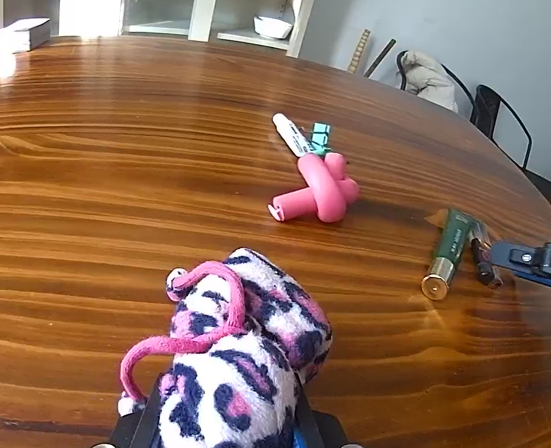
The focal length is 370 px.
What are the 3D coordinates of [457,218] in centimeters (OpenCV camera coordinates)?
(15.2, -0.9, 28.4)

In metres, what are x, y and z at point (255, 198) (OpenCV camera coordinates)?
(-0.013, -0.017, 0.248)

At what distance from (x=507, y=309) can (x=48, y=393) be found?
1.007 ft

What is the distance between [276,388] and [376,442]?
0.094m

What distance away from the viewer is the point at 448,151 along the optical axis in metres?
0.491

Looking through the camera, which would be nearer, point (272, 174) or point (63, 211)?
point (63, 211)

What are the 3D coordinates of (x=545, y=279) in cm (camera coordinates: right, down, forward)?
(17.4, 2.6, 18.9)

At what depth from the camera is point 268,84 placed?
0.461 meters

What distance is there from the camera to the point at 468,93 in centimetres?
198.3

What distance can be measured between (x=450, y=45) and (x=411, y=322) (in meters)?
2.406

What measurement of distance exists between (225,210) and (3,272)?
0.443 ft

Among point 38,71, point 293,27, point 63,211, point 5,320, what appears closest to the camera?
point 5,320

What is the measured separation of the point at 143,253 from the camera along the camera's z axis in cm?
18.3

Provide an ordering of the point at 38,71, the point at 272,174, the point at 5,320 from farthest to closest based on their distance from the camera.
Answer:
the point at 38,71 → the point at 272,174 → the point at 5,320

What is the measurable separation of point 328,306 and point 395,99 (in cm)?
53.7

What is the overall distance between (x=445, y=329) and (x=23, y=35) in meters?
0.629

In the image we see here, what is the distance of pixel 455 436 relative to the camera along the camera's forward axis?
151mm

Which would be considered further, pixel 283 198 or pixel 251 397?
pixel 283 198

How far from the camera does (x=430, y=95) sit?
1748mm

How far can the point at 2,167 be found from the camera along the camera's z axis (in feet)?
0.689

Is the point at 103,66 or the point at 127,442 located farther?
the point at 103,66

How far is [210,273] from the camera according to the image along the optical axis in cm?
11.1

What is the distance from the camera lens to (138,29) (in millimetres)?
1333
